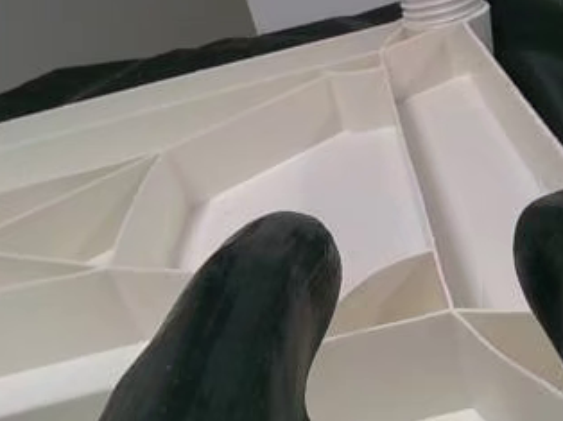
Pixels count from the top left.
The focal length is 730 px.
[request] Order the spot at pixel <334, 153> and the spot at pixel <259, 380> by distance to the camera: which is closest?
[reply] the spot at pixel <259, 380>
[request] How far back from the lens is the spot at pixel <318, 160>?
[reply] 34.1 cm
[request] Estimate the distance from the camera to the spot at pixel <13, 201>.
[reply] 35.7 cm
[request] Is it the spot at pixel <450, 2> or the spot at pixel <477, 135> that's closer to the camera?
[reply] the spot at pixel <477, 135>
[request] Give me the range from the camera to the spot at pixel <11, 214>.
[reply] 35.1 cm
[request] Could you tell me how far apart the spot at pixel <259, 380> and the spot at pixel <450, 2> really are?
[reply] 35.5 cm
